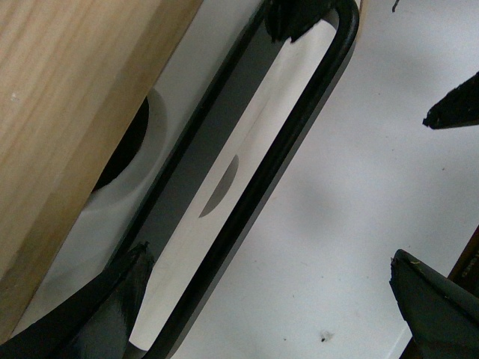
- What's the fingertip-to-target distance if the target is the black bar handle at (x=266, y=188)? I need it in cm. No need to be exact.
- 2 cm
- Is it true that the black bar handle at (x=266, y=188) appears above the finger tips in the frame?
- yes
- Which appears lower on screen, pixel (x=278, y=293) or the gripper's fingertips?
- pixel (x=278, y=293)
